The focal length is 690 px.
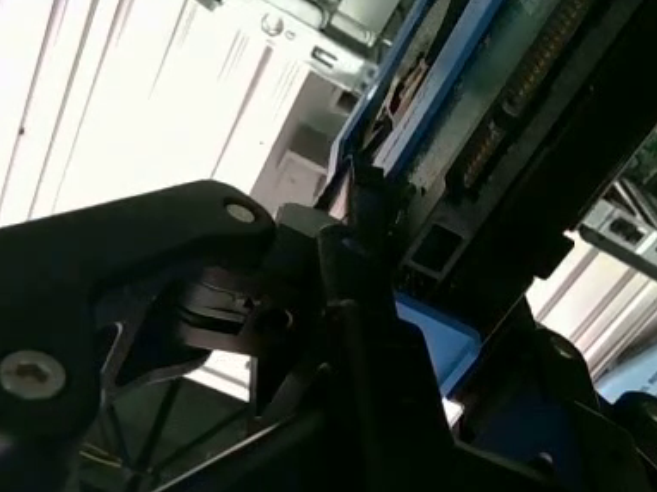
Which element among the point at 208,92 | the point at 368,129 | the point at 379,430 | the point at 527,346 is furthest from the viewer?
the point at 208,92

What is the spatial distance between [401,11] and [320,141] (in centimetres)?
18.9

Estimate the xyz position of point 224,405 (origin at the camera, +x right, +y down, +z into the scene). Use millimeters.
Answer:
(-256, 397, 1706)

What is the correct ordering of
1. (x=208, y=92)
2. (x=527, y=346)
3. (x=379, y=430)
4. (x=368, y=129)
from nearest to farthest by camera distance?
(x=379, y=430), (x=527, y=346), (x=368, y=129), (x=208, y=92)

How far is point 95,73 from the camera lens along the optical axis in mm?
513

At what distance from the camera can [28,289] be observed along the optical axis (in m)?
0.079

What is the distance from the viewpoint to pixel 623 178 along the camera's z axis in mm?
481

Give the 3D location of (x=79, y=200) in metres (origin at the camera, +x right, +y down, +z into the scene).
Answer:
(-0.199, -0.036, 0.567)

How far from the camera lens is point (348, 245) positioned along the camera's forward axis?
0.378ft

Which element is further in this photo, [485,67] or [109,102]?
[109,102]

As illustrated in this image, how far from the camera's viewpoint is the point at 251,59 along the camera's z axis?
0.496m

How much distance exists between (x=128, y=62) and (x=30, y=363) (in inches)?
18.58

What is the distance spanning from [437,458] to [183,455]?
60.98 inches

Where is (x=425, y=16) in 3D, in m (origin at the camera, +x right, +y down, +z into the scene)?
(0.026, -0.061, 0.182)

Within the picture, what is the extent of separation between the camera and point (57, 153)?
54.8 centimetres

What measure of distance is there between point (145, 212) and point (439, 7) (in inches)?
4.10

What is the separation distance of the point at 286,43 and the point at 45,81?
279mm

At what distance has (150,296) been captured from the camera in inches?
3.72

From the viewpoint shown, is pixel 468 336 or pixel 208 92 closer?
pixel 468 336

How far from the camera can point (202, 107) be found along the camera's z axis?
20.36 inches

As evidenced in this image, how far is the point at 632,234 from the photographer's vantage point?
0.342 metres

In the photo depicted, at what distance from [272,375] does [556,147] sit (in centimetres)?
5.9

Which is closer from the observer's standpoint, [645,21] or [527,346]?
[645,21]
